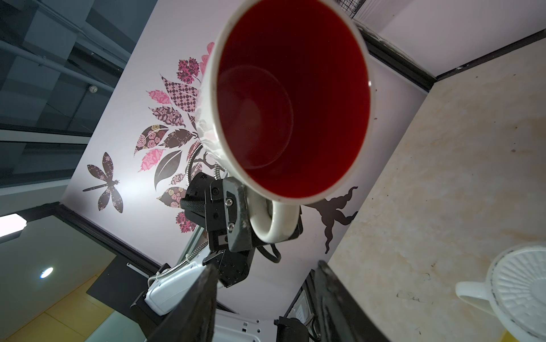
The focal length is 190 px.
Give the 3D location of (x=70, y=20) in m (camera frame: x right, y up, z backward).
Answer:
(-1.645, 1.127, -1.601)

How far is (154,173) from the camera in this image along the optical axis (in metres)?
0.69

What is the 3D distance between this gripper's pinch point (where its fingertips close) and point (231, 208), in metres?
0.10

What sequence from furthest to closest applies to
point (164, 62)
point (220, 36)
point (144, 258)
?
1. point (144, 258)
2. point (164, 62)
3. point (220, 36)

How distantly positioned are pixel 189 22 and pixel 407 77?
75.8 centimetres

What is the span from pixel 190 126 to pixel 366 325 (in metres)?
0.70

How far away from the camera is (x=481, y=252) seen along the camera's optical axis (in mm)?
287

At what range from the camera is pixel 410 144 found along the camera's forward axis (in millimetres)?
554

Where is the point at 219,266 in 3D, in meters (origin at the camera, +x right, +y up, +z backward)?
(-0.074, -0.150, -0.300)

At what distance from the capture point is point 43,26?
4.815 feet

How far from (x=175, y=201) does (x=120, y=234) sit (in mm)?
239

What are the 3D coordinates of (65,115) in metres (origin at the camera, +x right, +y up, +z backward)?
(-2.407, 0.548, -2.285)

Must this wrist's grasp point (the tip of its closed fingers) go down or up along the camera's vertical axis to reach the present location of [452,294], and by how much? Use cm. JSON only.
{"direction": "down", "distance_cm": 13.6}

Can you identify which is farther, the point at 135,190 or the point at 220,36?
the point at 135,190

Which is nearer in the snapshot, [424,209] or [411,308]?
[411,308]

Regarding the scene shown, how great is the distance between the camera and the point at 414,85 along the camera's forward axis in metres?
0.65

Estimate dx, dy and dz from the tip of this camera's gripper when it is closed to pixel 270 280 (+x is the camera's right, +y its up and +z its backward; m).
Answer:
(0.015, -0.350, -0.616)

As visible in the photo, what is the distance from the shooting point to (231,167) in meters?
0.08

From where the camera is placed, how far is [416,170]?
1.594 feet

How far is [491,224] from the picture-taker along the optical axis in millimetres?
291

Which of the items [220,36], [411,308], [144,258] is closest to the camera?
[220,36]

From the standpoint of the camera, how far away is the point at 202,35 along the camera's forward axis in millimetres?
648

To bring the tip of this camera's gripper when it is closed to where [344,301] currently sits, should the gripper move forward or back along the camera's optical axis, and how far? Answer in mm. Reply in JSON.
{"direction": "back", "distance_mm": 25}

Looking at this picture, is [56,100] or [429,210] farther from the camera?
[56,100]

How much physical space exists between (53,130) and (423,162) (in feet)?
8.25

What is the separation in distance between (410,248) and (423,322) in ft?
0.41

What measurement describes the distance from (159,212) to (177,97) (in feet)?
1.28
